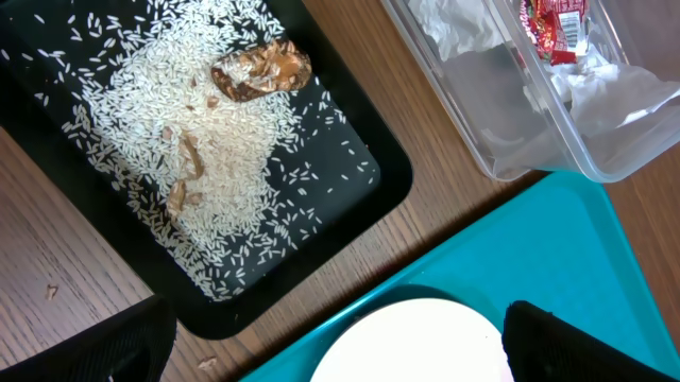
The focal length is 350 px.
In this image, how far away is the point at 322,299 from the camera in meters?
0.278

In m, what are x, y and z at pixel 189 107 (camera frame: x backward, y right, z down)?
(-0.244, -0.108, -0.060)

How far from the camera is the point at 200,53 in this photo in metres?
0.243

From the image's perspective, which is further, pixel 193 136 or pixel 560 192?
pixel 560 192

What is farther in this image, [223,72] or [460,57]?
[460,57]

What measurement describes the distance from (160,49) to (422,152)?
0.689 feet

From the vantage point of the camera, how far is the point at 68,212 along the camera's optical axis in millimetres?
239

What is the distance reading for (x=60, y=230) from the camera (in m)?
0.238

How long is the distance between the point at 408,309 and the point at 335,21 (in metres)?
0.236

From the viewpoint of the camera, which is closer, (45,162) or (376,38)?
(45,162)

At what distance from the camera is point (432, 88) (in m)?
0.286

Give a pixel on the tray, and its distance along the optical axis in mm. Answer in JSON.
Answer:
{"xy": [553, 255], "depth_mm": 320}

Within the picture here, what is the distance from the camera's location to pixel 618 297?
13.36 inches

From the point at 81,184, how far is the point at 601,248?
438 millimetres

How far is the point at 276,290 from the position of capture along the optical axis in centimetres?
24.9

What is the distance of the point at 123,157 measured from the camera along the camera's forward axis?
23.7cm

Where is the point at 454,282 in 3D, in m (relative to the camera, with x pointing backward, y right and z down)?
(-0.300, 0.098, 0.079)

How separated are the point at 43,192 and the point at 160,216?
79 mm
